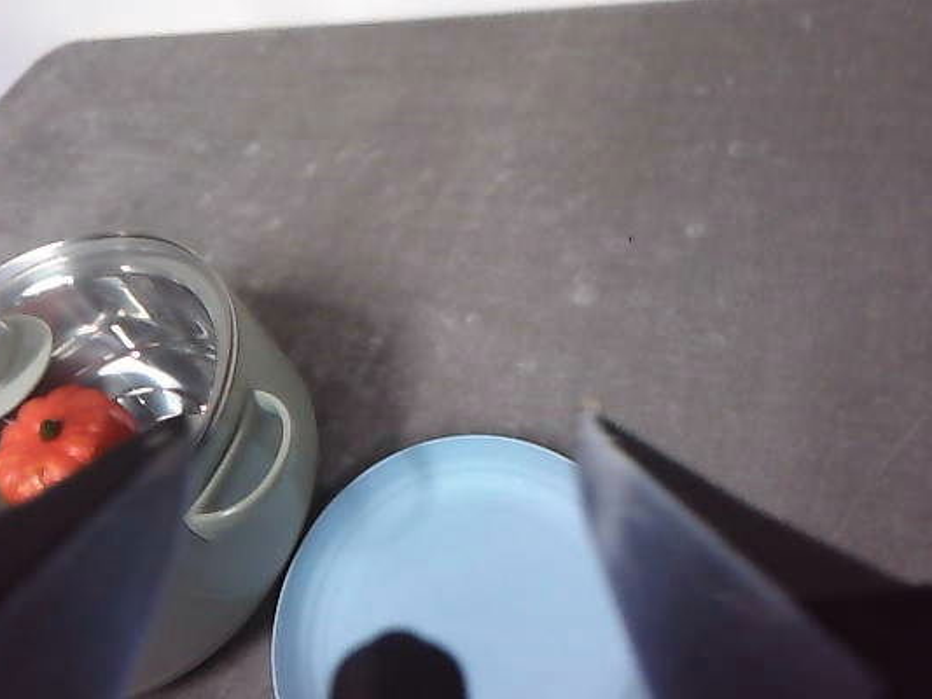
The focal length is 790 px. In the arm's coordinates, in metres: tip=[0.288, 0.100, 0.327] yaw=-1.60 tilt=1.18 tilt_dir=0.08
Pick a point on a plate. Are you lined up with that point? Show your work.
Plate: at (460, 560)
Spot straight below the gripper: below the picture
Offset right in the picture ≈ -0.034 m
Offset up in the picture ≈ 0.124 m
Picture right, in the arm's axes = (cos(yaw), sin(yaw)) = (cos(-1.60), sin(-1.60)) = (-0.029, -1.000)
Picture up, in the arm's axes = (-sin(yaw), cos(yaw)) = (1.000, -0.029)
Move = offset right × picture right + offset up × picture up = -0.034 × (-0.029, -1.000) + 0.124 × (1.000, -0.029) = (0.125, 0.030) m
Goal = tip + move = (0.288, 0.100) + (0.125, 0.030) = (0.413, 0.130) m
Distance to move = √(0.125² + 0.030²) = 0.129 m
Lined up (within 0.02 m)? 0.129 ≥ 0.02, so no
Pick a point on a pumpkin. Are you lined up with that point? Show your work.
Pumpkin: at (56, 442)
Spot straight below the gripper: below the picture
Offset right in the picture ≈ -0.237 m
Offset up in the picture ≈ 0.169 m
Picture right, in the arm's axes = (cos(yaw), sin(yaw)) = (cos(-1.60), sin(-1.60)) = (-0.029, -1.000)
Picture up, in the arm's axes = (-sin(yaw), cos(yaw)) = (1.000, -0.029)
Move = offset right × picture right + offset up × picture up = -0.237 × (-0.029, -1.000) + 0.169 × (1.000, -0.029) = (0.176, 0.232) m
Goal = tip + move = (0.288, 0.100) + (0.176, 0.232) = (0.464, 0.332) m
Distance to move = √(0.176² + 0.232²) = 0.291 m
Lined up (within 0.02 m)? 0.291 ≥ 0.02, so no
